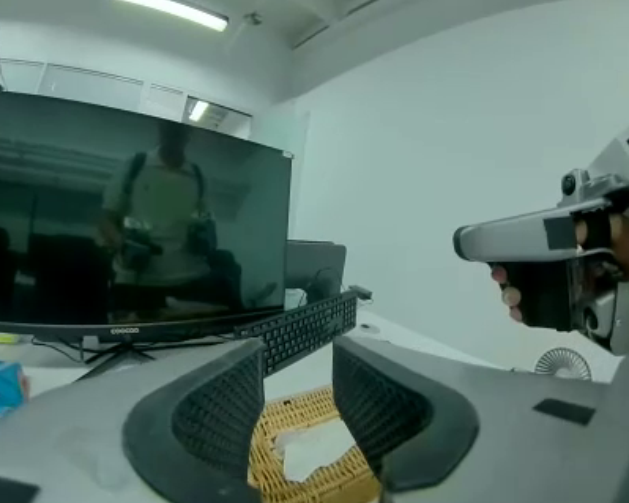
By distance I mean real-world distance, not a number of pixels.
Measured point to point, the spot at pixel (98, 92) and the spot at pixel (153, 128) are 2.78 m apart.
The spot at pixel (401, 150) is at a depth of 1.52 m.
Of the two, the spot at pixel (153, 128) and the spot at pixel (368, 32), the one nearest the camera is the spot at pixel (153, 128).
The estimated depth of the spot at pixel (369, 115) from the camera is 1.73 m.
